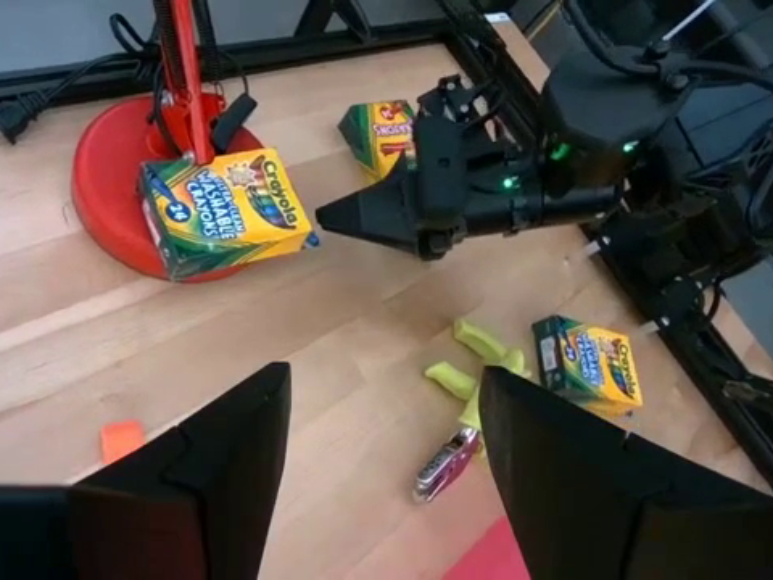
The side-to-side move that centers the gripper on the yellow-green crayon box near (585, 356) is 0.22 m right.
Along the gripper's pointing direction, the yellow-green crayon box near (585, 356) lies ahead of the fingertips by 0.34 m.
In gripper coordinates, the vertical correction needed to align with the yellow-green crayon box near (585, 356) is 0.16 m down.
